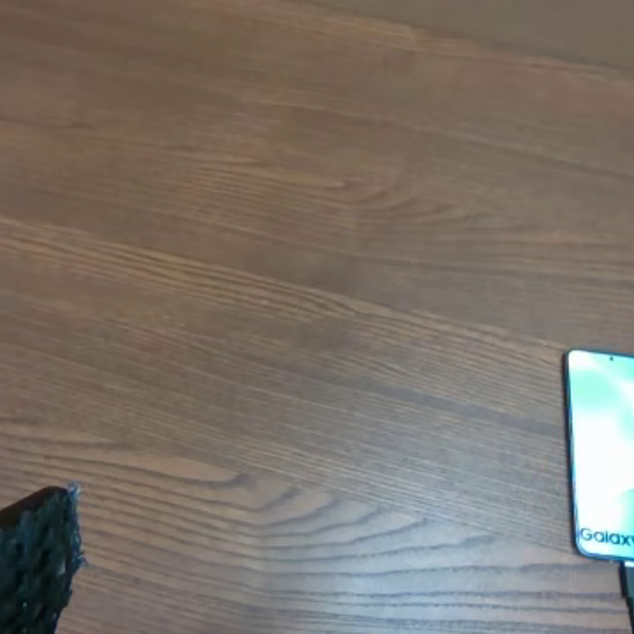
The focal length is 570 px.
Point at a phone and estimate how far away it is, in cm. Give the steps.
Location: (613, 395)
Edges: (614, 354), (625, 558)
Apparent size = sqrt((625 - 614)^2 + (558 - 354)^2) = 204 px
Physical size: about 15.5 cm
Distance = focal length * physical size / apparent size = 570 * 15.5 / 204 = 43.3 cm
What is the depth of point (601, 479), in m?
0.415
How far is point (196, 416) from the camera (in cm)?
42.3
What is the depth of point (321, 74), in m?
0.610
